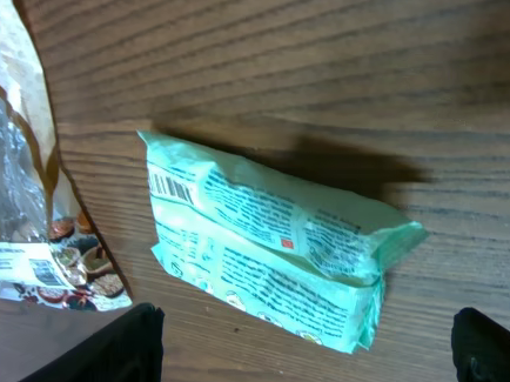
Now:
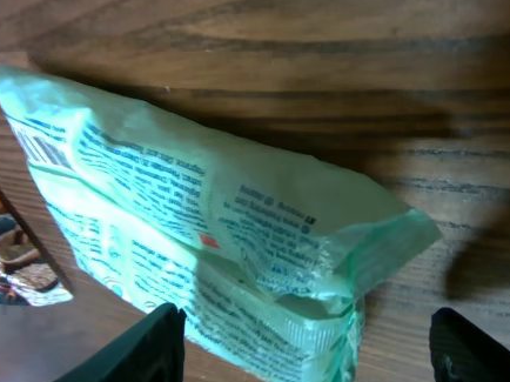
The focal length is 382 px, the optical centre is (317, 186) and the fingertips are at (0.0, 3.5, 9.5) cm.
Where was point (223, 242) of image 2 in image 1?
[298, 243]
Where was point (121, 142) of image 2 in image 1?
[238, 183]
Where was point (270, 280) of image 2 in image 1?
[330, 264]
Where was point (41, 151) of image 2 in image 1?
[167, 186]
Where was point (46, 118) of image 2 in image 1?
[183, 167]
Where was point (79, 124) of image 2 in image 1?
[206, 171]
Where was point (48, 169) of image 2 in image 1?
[167, 199]
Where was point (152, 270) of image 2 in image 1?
[238, 267]
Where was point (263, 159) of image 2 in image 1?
[327, 193]
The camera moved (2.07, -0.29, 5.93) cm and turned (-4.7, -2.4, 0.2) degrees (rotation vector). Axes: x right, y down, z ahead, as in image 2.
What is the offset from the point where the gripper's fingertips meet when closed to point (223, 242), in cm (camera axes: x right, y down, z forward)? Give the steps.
Same point in image 1: (298, 243)
Lens distortion: small
With the camera's turn undone = (298, 243) rotated by (4.7, 2.4, -0.2) degrees = (314, 211)
Shift in x = 314 - 223 = 91 px
Pixels from centre = 314 - 317 = -3 px
Depth = (focal length · move right - pixels from centre · move ahead) / shift = (382 · 2.07 - (-3) · 5.93) / 91 = (790.74 - (-17.79)) / 91 = 808.53 / 91 = 8.9 cm
Right of the camera = (x - centre x) · depth / focal length = (223 - 317) · 8.9 / 382 = -2.2 cm
Down from the camera = (y - centre y) · depth / focal length = (242 - 186) · 8.9 / 382 = 1.3 cm
Offset = (right, down, depth) - fingertips = (-2.2, 1.3, 8.9) - (0.0, 3.5, 9.5) = (-2.2, -2.2, -0.6) cm
Between the fingers? no
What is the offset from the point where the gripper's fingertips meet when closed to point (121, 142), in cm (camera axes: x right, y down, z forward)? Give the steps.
Same point in image 1: (238, 183)
Lens distortion: small
With the camera's turn undone = (238, 183) rotated by (4.7, 2.4, -0.2) degrees = (254, 152)
Shift in x = 254 - 121 = 133 px
Pixels from centre = 254 - 317 = -63 px
Depth = (focal length · move right - pixels from centre · move ahead) / shift = (382 · 2.07 - (-63) · 5.93) / 133 = (790.74 - (-373.59)) / 133 = 1164.33 / 133 = 8.8 cm
Right of the camera = (x - centre x) · depth / focal length = (121 - 317) · 8.8 / 382 = -4.5 cm
Down from the camera = (y - centre y) · depth / focal length = (142 - 186) · 8.8 / 382 = -1.0 cm
Offset = (right, down, depth) - fingertips = (-4.5, -1.0, 8.8) - (0.0, 3.5, 9.5) = (-4.5, -4.5, -0.7) cm
Between the fingers? no
